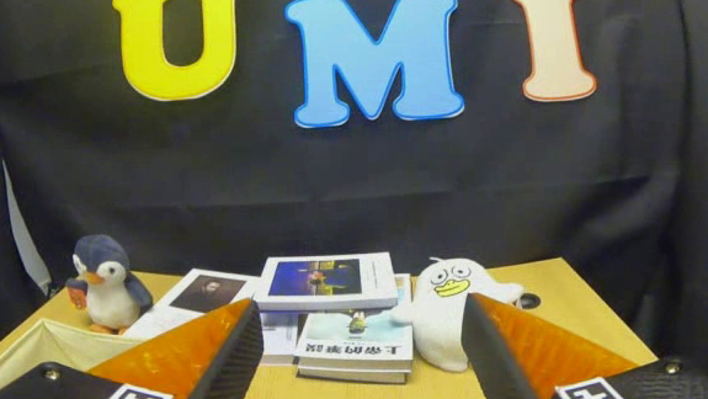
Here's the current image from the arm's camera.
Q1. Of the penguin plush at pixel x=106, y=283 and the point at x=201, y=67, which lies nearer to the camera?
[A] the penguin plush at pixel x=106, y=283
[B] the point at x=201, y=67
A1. A

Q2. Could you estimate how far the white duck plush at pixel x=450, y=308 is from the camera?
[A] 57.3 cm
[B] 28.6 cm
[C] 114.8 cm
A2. A

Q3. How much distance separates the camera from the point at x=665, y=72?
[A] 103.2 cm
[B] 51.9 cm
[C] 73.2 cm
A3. C

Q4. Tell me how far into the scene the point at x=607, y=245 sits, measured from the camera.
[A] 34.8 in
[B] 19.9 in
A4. A

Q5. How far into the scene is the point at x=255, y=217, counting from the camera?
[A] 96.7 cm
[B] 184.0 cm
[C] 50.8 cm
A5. A

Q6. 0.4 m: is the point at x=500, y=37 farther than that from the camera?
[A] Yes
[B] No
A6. A

